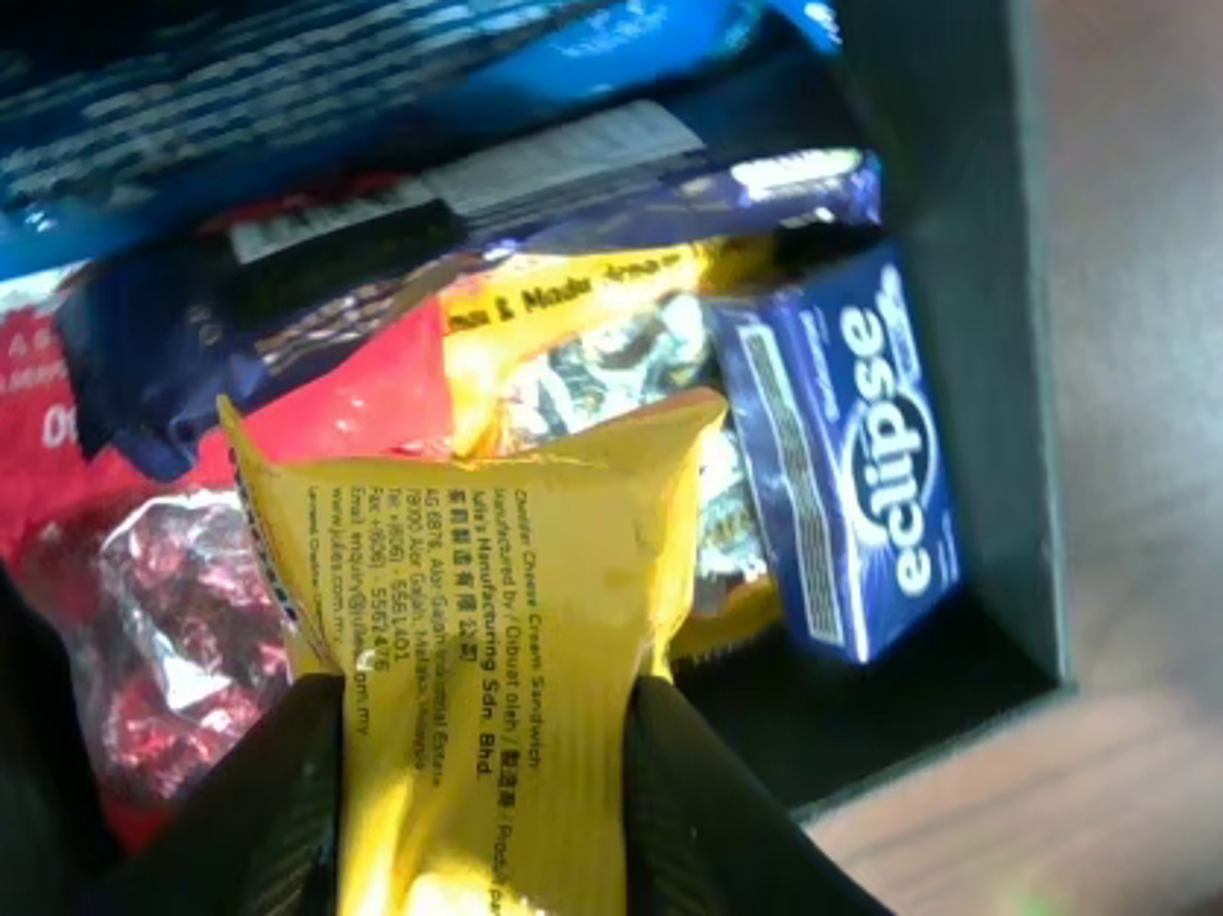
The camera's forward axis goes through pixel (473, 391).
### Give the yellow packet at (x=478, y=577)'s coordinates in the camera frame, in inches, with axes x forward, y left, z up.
(3.5, 0.0, -0.7)

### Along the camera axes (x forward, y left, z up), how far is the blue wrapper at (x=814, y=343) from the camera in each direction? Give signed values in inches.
(6.7, -2.4, 0.3)

